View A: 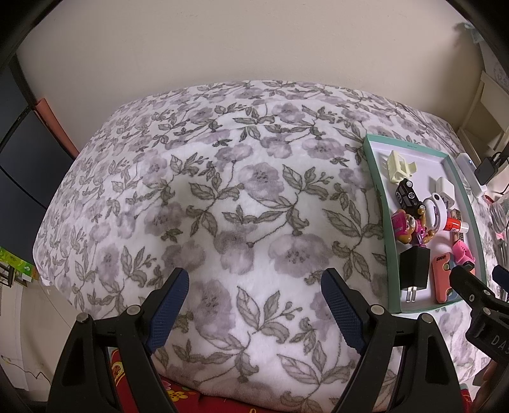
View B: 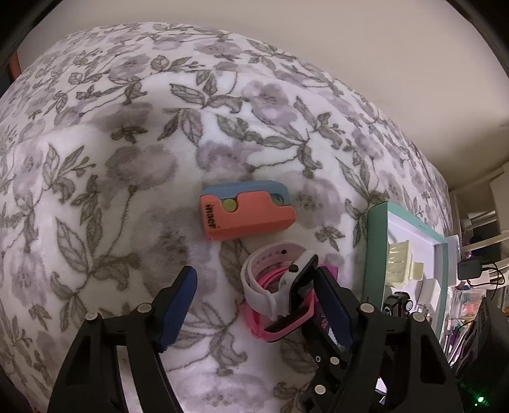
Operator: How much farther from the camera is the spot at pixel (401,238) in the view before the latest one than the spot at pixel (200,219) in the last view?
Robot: 57 mm
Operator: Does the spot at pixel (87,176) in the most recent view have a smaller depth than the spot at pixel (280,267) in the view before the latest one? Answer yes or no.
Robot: yes
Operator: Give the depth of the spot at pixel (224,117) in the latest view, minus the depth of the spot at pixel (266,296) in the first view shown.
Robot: -43 mm
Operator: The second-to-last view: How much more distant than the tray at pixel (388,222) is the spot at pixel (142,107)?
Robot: about 307 mm
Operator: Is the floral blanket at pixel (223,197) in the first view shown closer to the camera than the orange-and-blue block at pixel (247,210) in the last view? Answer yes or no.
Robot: no
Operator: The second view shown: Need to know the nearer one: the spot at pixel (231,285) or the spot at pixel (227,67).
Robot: the spot at pixel (231,285)
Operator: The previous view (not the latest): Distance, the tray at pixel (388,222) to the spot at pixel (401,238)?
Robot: about 29 mm
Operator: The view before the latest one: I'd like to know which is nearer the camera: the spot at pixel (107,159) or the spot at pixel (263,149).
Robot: the spot at pixel (263,149)
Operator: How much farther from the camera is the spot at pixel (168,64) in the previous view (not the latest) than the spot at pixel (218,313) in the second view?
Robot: 330 mm
